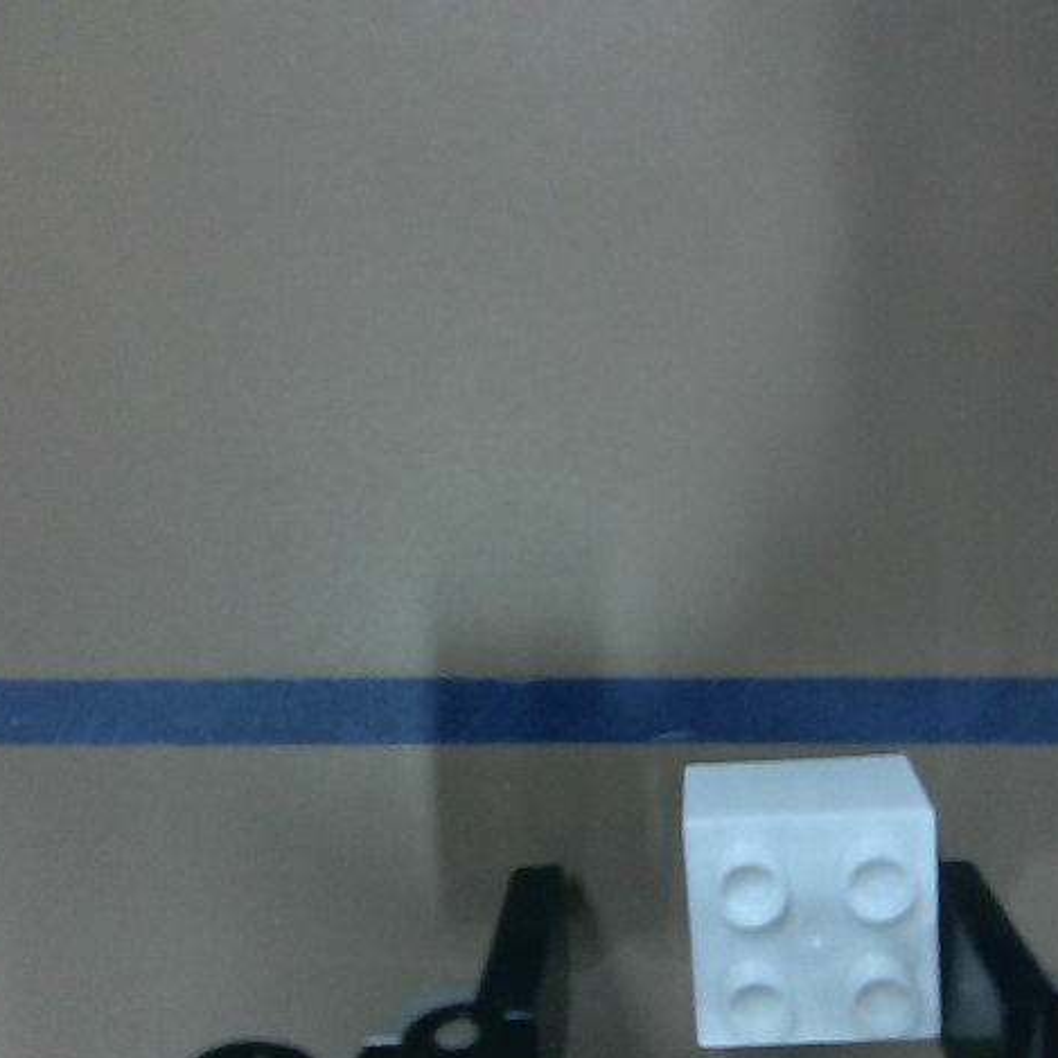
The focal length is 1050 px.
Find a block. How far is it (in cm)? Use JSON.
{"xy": [813, 869], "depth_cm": 13.7}
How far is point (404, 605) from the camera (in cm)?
15.3
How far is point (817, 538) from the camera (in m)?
0.149
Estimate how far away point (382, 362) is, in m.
0.147
